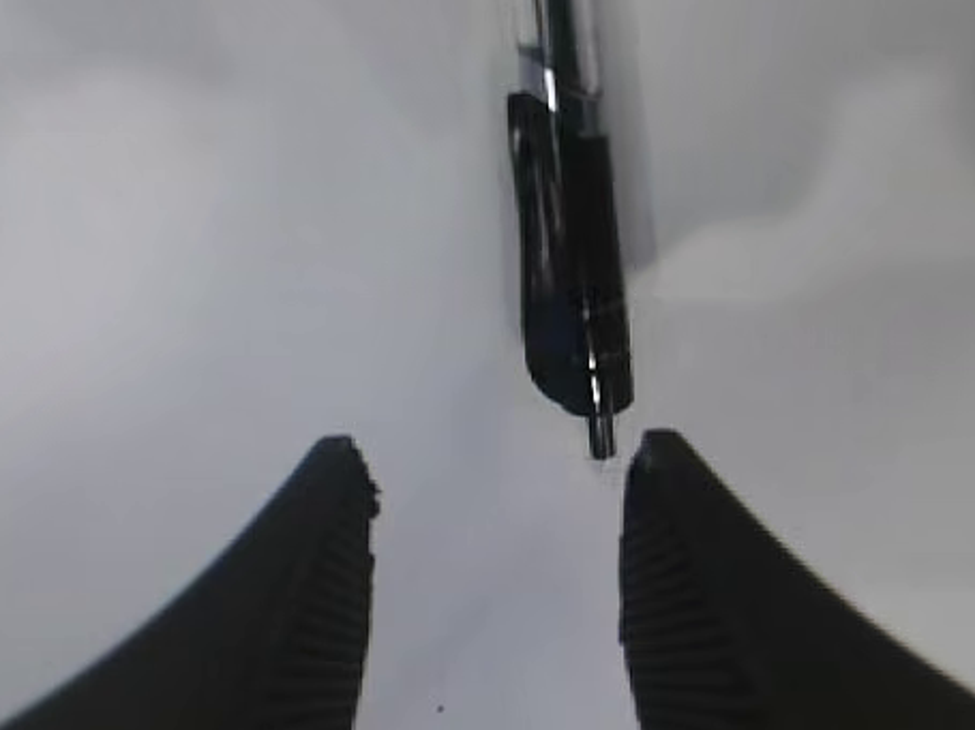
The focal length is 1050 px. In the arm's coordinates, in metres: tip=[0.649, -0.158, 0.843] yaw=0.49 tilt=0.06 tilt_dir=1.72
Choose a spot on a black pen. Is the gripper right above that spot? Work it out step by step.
Black pen: pixel (575, 326)
Spot straight below the gripper: (480, 309)
Gap right in the image ~ 0.013 m
Gap up in the image ~ 0.001 m
Image right, in the arm's axes = (cos(yaw), sin(yaw)) = (cos(0.49), sin(0.49)) = (0.882, 0.471)
Image up, in the arm's axes = (-sin(yaw), cos(yaw)) = (-0.471, 0.882)
Move = gap right * image right + gap up * image up = 0.013 * (0.882, 0.471) + 0.001 * (-0.471, 0.882) = (0.011, 0.007) m
New position = tip + move = (0.649, -0.158) + (0.011, 0.007) = (0.660, -0.151) m
Length of the move = sqrt(0.011**2 + 0.007**2) = 0.013 m
Lined up (within 0.02 m)? 0.013 < 0.02, so yes
